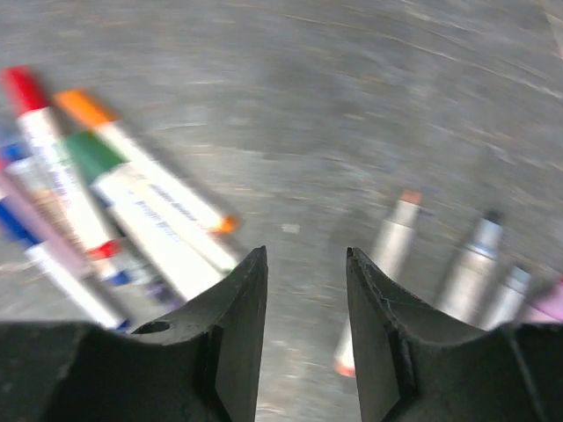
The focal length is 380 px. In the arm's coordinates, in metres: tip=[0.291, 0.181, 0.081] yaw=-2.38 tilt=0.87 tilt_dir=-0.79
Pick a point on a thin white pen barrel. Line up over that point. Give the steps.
Thin white pen barrel: pixel (91, 299)
Where the gripper would land: (310, 238)
Error right in the image: about -0.129 m
Error up in the image: about -0.037 m
Image right, in the arm's axes = (cos(yaw), sin(yaw)) = (cos(-2.38), sin(-2.38)) = (-0.724, -0.690)
Image up, in the arm's axes = (-sin(yaw), cos(yaw)) = (0.690, -0.724)
Move = error right * image right + error up * image up = -0.129 * (-0.724, -0.690) + (-0.037) * (0.690, -0.724) = (0.068, 0.116) m
New position = tip + move = (0.291, 0.181) + (0.068, 0.116) = (0.359, 0.297) m
Distance to move = sqrt(0.068^2 + 0.116^2) = 0.134 m
Lined up before moving (within 0.02 m)? 0.134 >= 0.02, so no
